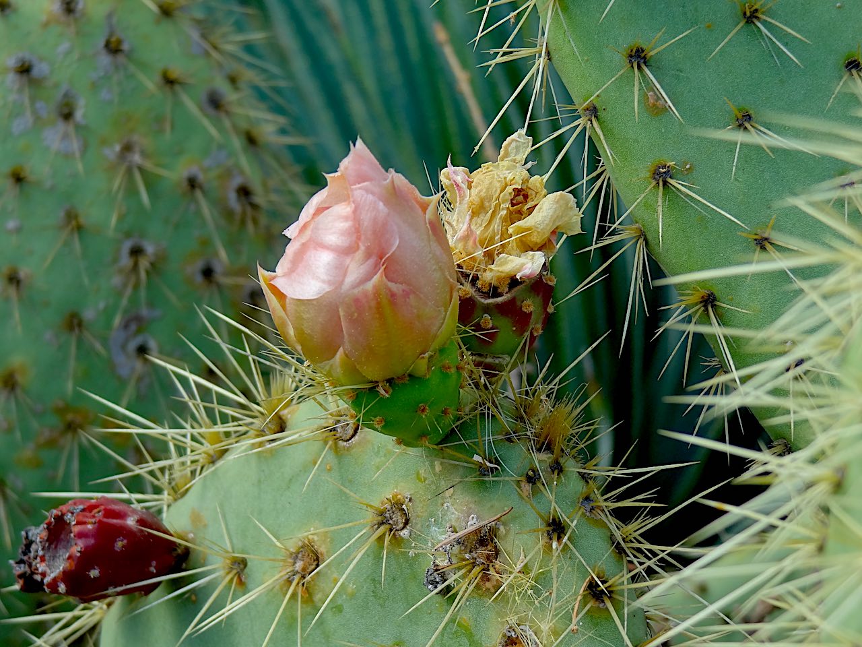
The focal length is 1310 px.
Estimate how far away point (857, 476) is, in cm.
19.6
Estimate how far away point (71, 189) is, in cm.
39.7
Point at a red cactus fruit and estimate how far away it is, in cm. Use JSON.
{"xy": [97, 550], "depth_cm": 29.4}
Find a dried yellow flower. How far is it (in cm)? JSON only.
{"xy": [504, 216], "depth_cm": 27.4}
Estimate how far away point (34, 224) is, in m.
0.40
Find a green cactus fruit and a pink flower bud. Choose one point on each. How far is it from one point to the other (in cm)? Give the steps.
Green cactus fruit: pixel (414, 400), depth ≈ 25.7 cm
Pink flower bud: pixel (363, 275), depth ≈ 23.6 cm
Difference across the image ≈ 2.5 cm
Depth difference = 25.7 − 23.6 = 2.1 cm
Total distance = √(difference across the image² + depth difference²) = √(2.5² + 2.1²) = 3.3 cm
